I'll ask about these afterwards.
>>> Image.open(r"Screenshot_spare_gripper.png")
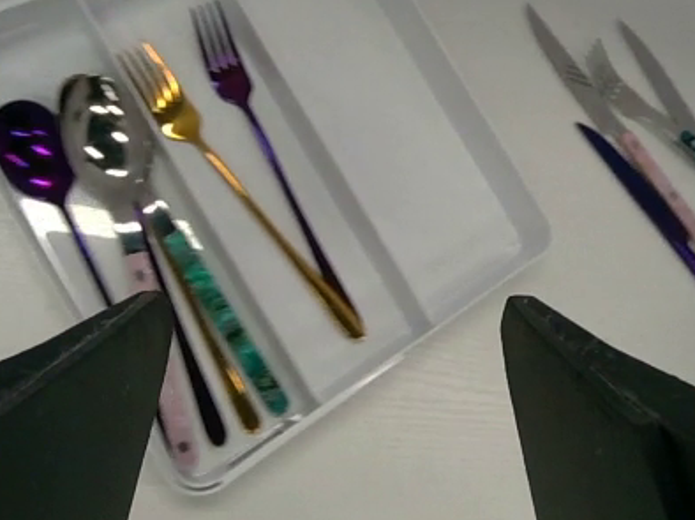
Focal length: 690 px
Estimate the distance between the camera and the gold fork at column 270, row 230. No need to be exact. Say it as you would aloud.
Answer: sixteen inches
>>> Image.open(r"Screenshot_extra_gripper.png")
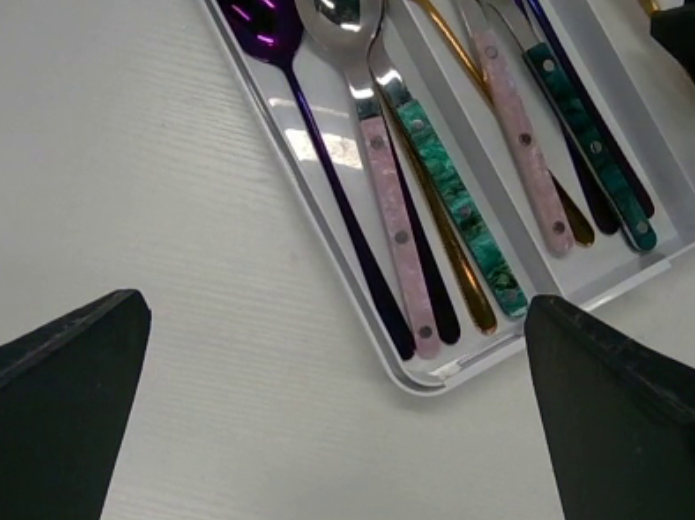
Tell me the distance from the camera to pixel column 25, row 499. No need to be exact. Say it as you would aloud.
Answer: four inches
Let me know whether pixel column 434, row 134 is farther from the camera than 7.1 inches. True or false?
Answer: true
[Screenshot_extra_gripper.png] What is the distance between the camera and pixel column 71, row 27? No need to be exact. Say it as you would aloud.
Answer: thirteen inches
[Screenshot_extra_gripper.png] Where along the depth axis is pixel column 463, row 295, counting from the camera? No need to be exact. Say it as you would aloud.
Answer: thirteen inches
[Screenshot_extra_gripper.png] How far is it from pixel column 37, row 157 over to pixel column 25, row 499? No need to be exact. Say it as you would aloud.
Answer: eleven inches
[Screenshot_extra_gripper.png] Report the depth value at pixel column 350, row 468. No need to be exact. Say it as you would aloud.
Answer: thirteen inches
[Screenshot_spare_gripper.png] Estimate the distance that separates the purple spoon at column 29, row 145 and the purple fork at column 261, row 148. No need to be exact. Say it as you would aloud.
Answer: five inches
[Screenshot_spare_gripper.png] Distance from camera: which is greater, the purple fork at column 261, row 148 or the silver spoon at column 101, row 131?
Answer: the purple fork
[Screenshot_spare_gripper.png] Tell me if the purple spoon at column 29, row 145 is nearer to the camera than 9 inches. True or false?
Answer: false
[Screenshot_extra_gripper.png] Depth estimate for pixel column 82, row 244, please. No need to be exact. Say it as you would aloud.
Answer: thirteen inches
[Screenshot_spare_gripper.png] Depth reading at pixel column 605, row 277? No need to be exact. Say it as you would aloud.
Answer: nineteen inches
